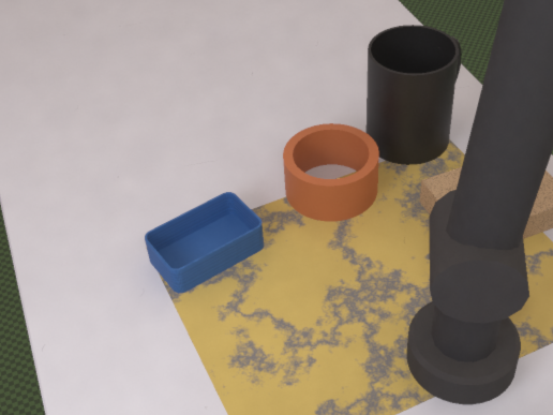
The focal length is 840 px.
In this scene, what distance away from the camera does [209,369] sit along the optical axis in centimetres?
71.9

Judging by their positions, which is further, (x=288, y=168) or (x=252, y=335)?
(x=288, y=168)

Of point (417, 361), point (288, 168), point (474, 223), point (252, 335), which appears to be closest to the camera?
point (474, 223)

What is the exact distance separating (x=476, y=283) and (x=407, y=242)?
226mm

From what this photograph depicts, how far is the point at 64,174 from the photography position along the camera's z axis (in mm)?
914

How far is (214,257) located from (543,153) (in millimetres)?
350

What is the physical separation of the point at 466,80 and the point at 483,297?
17.99 inches

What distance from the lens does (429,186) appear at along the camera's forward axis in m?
0.821

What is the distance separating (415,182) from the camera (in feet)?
2.859

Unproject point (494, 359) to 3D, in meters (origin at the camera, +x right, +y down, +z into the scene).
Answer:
(0.172, 0.120, 0.668)

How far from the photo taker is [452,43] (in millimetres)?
850

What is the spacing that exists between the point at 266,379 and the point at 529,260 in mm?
273

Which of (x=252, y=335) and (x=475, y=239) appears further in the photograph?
(x=252, y=335)

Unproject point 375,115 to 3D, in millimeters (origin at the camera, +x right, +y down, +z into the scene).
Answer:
(103, -95, 872)

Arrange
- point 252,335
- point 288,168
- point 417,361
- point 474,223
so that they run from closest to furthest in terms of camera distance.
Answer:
point 474,223 < point 417,361 < point 252,335 < point 288,168

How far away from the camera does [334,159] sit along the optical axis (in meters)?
0.893

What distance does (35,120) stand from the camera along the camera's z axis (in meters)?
0.986

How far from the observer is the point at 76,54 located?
3.553 feet

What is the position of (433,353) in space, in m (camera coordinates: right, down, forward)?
(0.125, 0.116, 0.676)

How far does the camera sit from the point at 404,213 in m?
0.840

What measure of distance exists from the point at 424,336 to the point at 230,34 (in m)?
0.553

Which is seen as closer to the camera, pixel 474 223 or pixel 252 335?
pixel 474 223

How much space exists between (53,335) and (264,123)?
1.131ft
